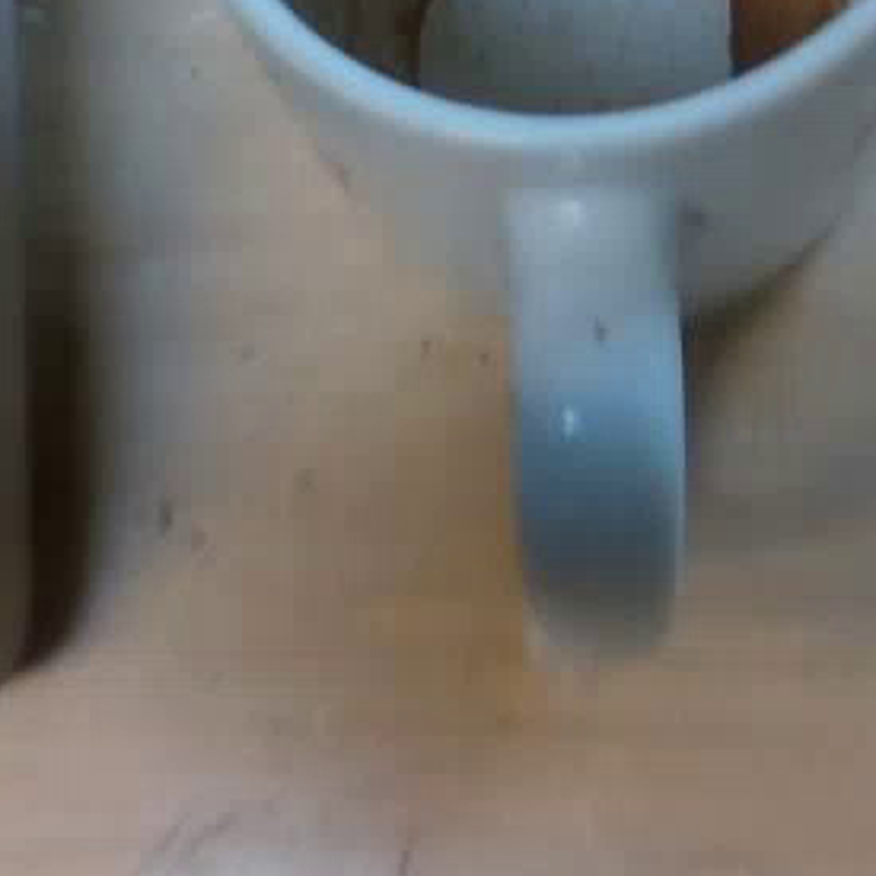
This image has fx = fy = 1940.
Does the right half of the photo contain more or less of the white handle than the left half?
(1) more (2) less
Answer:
(1)
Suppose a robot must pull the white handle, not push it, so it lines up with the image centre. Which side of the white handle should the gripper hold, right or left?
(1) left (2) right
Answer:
(1)
